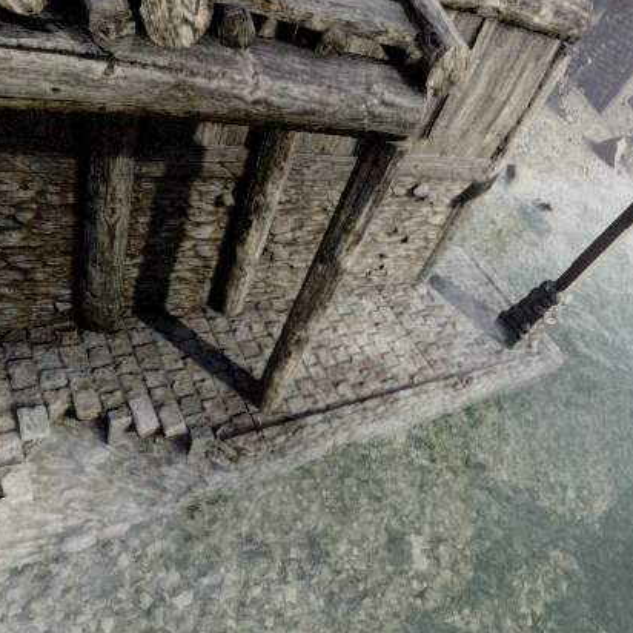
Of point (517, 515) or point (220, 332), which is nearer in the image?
point (220, 332)

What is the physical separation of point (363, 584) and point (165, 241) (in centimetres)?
604

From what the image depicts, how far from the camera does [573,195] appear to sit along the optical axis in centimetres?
1770

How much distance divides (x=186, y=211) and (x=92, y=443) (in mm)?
3582

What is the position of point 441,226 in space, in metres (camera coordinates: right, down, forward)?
(2.57, -1.80, 10.31)

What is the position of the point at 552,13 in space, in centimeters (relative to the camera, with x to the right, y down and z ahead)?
(327, -417, 721)

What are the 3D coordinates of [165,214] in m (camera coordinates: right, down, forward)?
(-2.04, -1.35, 6.73)

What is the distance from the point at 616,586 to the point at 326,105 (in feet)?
33.1

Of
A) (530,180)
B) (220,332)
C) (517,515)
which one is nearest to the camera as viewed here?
(220,332)

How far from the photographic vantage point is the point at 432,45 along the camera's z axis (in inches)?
162

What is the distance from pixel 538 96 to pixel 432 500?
23.6 feet

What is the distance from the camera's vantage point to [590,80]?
20.8 meters

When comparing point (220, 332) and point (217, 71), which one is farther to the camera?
point (220, 332)

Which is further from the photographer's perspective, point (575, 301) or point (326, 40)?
point (575, 301)

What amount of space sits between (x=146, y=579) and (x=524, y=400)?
8.76m

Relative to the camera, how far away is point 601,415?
1187cm

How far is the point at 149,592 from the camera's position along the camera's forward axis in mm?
6438

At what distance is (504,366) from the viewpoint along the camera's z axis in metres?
10.4

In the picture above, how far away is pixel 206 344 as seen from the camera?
8.04 metres

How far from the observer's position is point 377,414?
324 inches

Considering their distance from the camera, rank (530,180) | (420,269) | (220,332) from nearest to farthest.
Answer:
(220,332)
(420,269)
(530,180)

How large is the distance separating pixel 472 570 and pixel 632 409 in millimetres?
7111

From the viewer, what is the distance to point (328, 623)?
6.94 meters
